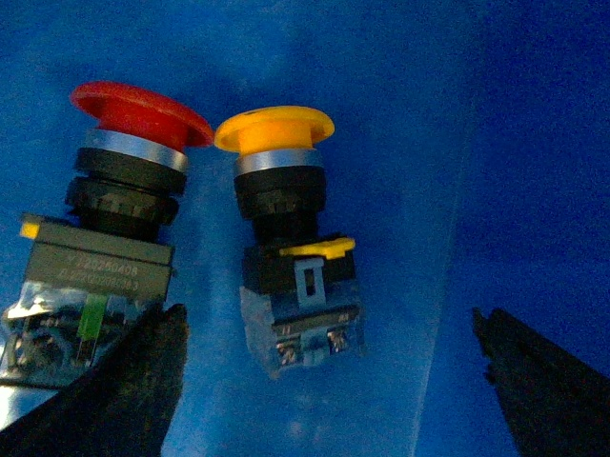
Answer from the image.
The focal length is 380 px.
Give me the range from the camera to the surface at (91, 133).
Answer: Around 110 mm
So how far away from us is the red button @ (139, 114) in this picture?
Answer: Around 112 mm
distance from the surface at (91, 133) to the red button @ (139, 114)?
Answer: Around 15 mm
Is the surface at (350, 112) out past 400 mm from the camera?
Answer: No
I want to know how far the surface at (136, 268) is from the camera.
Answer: Around 109 mm
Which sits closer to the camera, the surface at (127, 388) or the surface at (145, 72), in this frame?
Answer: The surface at (127, 388)
